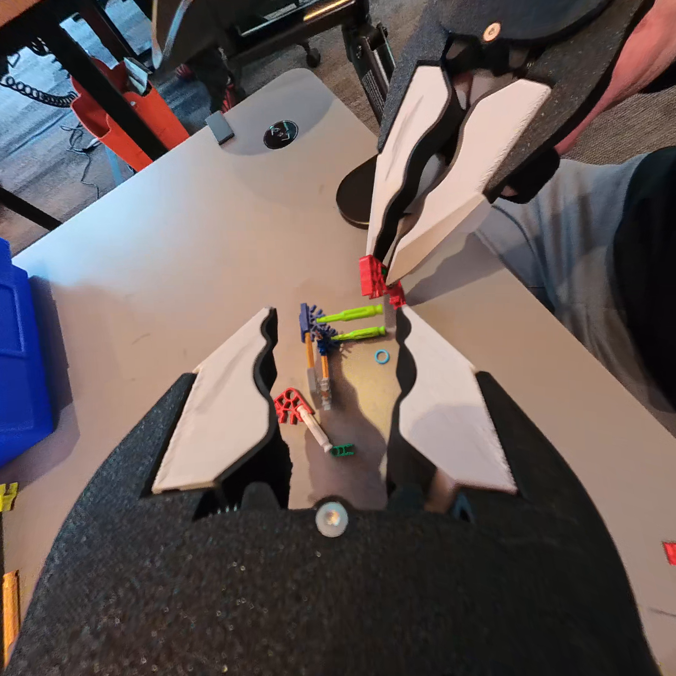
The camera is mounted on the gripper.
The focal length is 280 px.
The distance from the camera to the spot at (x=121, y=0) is 2.013 metres.
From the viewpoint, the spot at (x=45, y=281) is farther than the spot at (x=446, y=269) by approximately 0.092 metres.
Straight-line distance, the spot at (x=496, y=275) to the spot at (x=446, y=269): 0.031 metres.
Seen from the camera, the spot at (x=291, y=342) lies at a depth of 0.206 metres.
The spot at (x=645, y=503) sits 0.138 metres from the camera.
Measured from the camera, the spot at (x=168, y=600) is 0.042 metres away.
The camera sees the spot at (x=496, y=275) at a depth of 0.187 metres.
